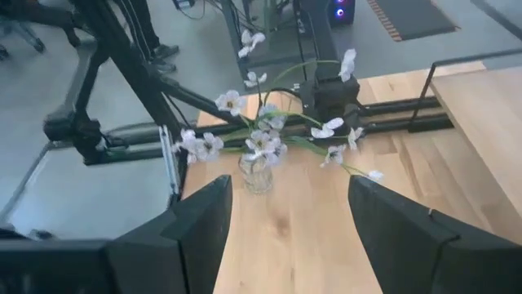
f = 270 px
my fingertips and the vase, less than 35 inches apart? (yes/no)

yes

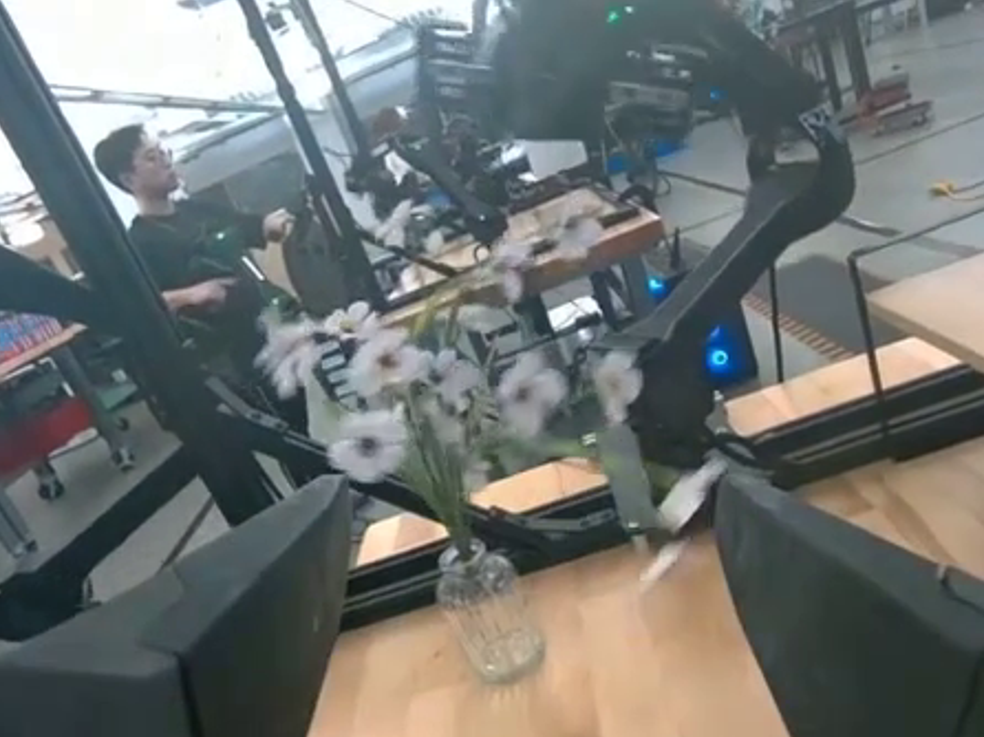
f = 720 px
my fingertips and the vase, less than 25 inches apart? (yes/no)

yes

